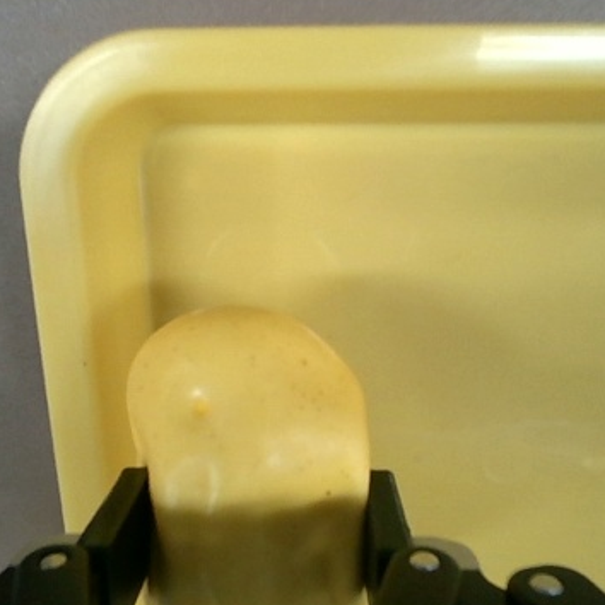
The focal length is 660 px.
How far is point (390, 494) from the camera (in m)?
0.14
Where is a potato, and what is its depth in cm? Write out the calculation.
Pixel: (248, 457)
Opposite edges: (151, 497), (368, 491)
Size in the image = √((368 − 151)² + (497 − 491)²) = 217 px
Actual size ≈ 4.5 cm
Depth = focal length × actual size / size in the image = 660 × 4.5 / 217 = 13.7 cm
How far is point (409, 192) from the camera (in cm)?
19.5
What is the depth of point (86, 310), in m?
0.19
